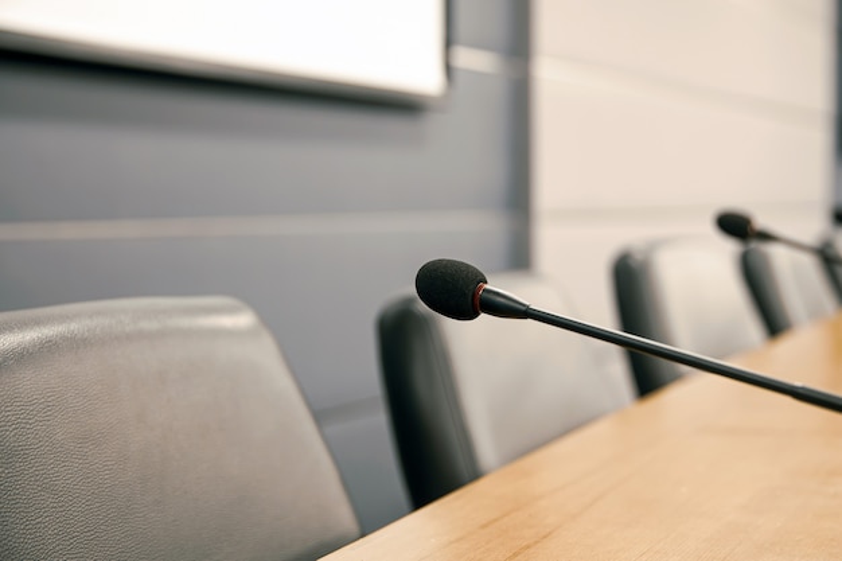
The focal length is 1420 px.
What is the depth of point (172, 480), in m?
1.956
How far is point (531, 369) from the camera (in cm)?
268.8
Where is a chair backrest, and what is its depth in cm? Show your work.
Pixel: (483, 388)
Endpoints: (392, 409), (593, 361)
Size in pixels = sqrt((593 - 392)^2 + (409 - 361)^2) = 207 px
Real size: about 36.0 cm
Depth = focal length * real size / size in pixels = 1420 * 36.0 / 207 = 247.0 cm
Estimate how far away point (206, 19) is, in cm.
349.2
